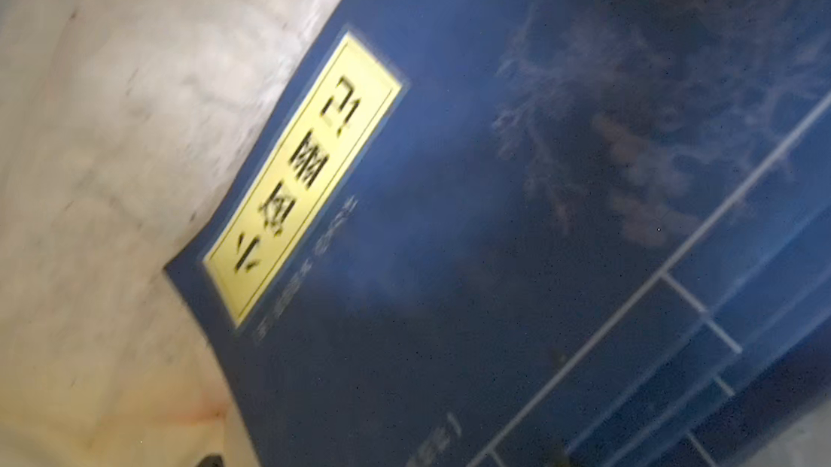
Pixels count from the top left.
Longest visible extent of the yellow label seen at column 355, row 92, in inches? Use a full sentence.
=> Tip to tip, the yellow label seen at column 355, row 92 measures about 3.4 in.
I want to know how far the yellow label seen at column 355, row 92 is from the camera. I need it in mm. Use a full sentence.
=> The estimated depth of the yellow label seen at column 355, row 92 from the camera is 143 mm.
